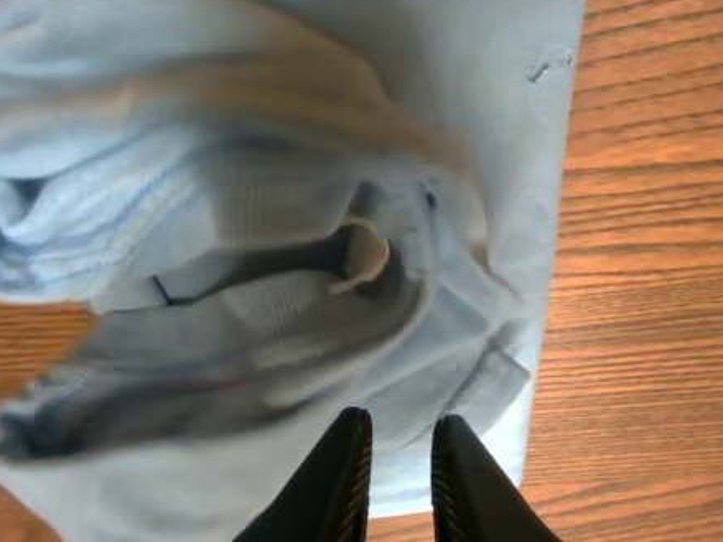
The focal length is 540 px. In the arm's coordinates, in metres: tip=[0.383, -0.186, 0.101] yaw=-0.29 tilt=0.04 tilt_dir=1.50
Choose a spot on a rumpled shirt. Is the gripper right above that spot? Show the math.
Rumpled shirt: at (256, 163)
Going straight down, the gripper lands at: (404, 267)
Gap right in the picture ≈ -0.040 m
Gap up in the picture ≈ 0.031 m
Picture right, in the arm's axes = (cos(yaw), sin(yaw)) = (cos(-0.29), sin(-0.29)) = (0.958, -0.286)
Picture up, in the arm's axes = (-sin(yaw), cos(yaw)) = (0.286, 0.958)
Move = gap right × picture right + gap up × picture up = -0.040 × (0.958, -0.286) + 0.031 × (0.286, 0.958) = (-0.029, 0.041) m
Goal = tip + move = (0.383, -0.186) + (-0.029, 0.041) = (0.354, -0.145) m
Distance to move = √((-0.029)² + 0.041²) = 0.050 m
Lined up (within 0.02 m)? 0.050 ≥ 0.02, so no
